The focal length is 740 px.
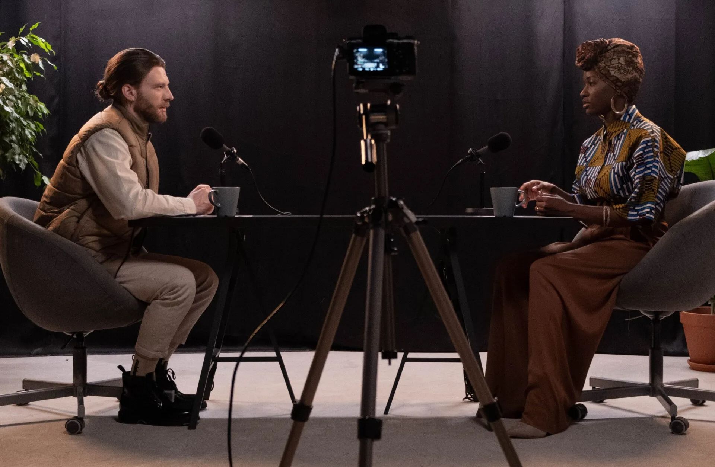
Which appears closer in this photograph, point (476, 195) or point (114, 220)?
point (114, 220)

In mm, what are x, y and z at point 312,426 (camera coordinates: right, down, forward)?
(-158, 688, 2617)

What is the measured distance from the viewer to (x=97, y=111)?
14.3 ft

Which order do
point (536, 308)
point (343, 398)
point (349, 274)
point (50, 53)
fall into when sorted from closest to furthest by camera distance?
point (349, 274) → point (536, 308) → point (343, 398) → point (50, 53)

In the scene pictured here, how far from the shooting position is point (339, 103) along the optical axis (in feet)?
14.3

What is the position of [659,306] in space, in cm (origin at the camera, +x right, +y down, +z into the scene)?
(107, 26, 260)

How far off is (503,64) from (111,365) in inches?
110

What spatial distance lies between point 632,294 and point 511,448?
1.19m

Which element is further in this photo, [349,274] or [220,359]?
[220,359]

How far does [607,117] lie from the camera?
112 inches

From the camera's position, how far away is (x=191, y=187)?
4395 mm

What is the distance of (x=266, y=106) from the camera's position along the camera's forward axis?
441 cm

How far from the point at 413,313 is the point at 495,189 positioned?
1.97m

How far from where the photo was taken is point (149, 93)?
2.82 meters

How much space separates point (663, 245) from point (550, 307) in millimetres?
455

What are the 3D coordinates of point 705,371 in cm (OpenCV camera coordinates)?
(180, 71, 380)

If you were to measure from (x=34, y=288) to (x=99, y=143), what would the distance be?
0.55 meters

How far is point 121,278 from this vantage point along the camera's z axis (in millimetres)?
2623

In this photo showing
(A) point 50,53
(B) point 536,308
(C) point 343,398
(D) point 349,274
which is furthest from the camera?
(A) point 50,53

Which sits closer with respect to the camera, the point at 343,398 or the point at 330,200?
the point at 343,398

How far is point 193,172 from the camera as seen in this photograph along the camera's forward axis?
4.39 meters

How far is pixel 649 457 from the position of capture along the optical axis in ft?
7.27

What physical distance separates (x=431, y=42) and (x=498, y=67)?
42 cm
